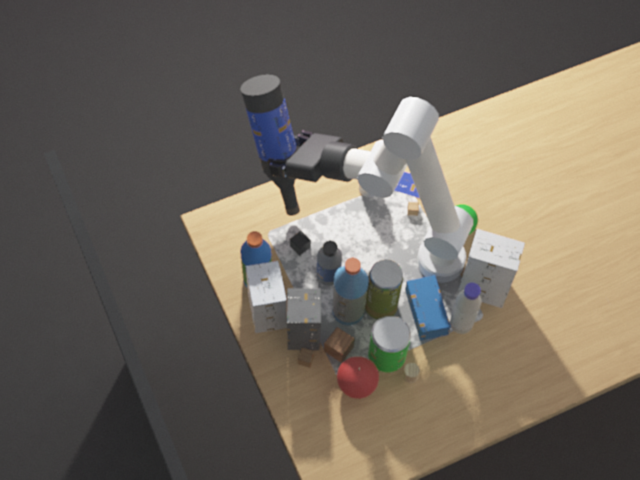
Give the depth of the point at (510,229) relative to the camera. Round it. About 2.1 metres from the camera.
If you stretched a string from the box located at (266,296) straight to the point at (340,255), how long would it be? Round it. They're about 0.2 metres apart.
Guess how far the box located at (266,296) is from the lens. Round it. Estimated at 1.9 metres.
